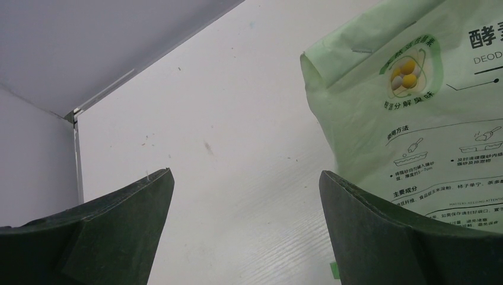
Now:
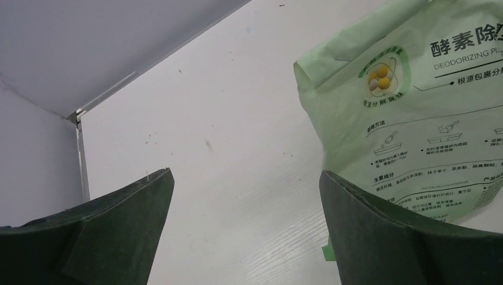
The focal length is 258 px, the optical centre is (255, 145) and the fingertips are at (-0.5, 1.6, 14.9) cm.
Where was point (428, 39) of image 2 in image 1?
[467, 26]
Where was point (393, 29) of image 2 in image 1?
[426, 12]
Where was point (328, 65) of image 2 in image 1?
[344, 58]
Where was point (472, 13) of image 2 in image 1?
out of view
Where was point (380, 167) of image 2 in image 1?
[401, 180]
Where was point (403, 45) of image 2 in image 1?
[435, 33]
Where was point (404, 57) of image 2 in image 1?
[436, 48]
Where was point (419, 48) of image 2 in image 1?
[454, 38]
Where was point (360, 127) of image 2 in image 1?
[379, 133]
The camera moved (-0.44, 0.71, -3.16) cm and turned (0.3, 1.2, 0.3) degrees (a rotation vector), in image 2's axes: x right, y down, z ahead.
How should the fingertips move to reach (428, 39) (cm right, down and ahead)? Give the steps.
In image 1: (467, 26)
Lens distortion: small
Corrected for the turn = (467, 26) rotated by (-0.3, -1.2, -0.3) degrees = (457, 29)
Disparity in x = 457 - 428 = 29 px
Pixels from centre = 457 - 255 = 202 px
Depth = (focal length * move right - pixels from centre * move ahead) / disparity = (258 * (-0.44) - 202 * (-3.16)) / 29 = (-113.52 - (-638.32)) / 29 = 524.8 / 29 = 18.1 cm
Right of the camera ~ 12.3 cm
Down from the camera ~ -7.5 cm
From the fingertips = (right, down, depth) - fingertips = (12.3, -7.5, 18.1) - (-0.5, 1.6, 14.9) = (12.8, -9.1, 3.2) cm
Would the fingertips close on that exact spot? no
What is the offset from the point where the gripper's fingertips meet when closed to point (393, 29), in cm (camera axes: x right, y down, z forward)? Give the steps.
In image 1: (426, 12)
Lens distortion: small
Corrected for the turn = (426, 12) rotated by (-0.3, -1.2, -0.3) degrees = (417, 15)
Disparity in x = 417 - 393 = 24 px
Pixels from centre = 417 - 255 = 162 px
Depth = (focal length * move right - pixels from centre * move ahead) / disparity = (258 * (-0.44) - 162 * (-3.16)) / 24 = (-113.52 - (-511.92)) / 24 = 398.4 / 24 = 16.6 cm
Right of the camera ~ 9.0 cm
Down from the camera ~ -7.6 cm
From the fingertips = (right, down, depth) - fingertips = (9.0, -7.6, 16.6) - (-0.5, 1.6, 14.9) = (9.5, -9.2, 1.7) cm
Would the fingertips close on that exact spot? no
